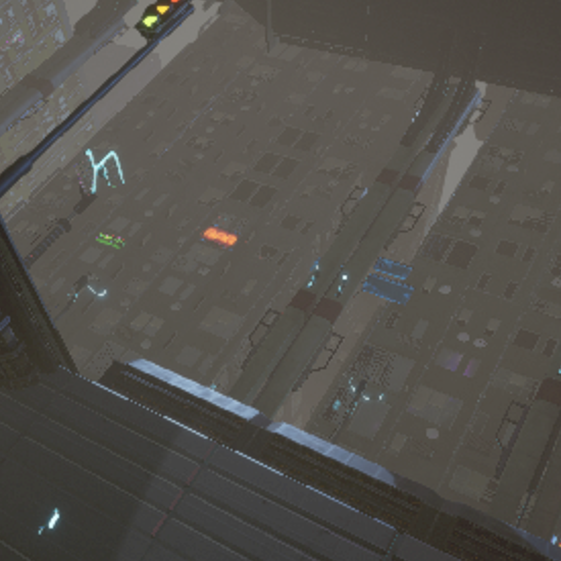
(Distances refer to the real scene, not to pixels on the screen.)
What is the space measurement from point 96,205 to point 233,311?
1415 centimetres

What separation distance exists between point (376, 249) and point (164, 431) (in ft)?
49.9

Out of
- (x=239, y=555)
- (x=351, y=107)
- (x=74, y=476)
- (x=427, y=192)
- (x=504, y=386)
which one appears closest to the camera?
(x=239, y=555)

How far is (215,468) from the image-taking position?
19.3 metres

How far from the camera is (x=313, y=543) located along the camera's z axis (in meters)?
17.5

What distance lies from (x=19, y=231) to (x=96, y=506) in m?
28.0

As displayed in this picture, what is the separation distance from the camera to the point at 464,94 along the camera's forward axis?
37319mm

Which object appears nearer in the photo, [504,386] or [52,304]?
[504,386]

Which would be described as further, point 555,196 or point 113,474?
point 555,196

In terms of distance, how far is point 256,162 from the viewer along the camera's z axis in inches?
1793

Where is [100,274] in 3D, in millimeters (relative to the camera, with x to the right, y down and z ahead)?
(-10930, -268, 39030)

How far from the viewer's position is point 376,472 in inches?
785

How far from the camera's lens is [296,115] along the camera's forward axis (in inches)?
1916

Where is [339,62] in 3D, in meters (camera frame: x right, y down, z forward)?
(3.94, -15.54, 52.78)

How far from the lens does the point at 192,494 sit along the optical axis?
61.3 ft

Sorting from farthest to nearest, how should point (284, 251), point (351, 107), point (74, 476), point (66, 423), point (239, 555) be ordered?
point (351, 107)
point (284, 251)
point (66, 423)
point (74, 476)
point (239, 555)

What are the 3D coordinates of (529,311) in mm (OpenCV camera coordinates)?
(13242, 1975, 37537)

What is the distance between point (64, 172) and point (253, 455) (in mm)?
32237

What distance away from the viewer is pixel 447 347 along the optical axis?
36087 millimetres

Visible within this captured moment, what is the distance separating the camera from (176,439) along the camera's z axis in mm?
19941

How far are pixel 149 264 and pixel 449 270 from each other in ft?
58.4

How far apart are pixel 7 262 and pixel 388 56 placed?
2723 centimetres

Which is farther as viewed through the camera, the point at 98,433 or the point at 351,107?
the point at 351,107
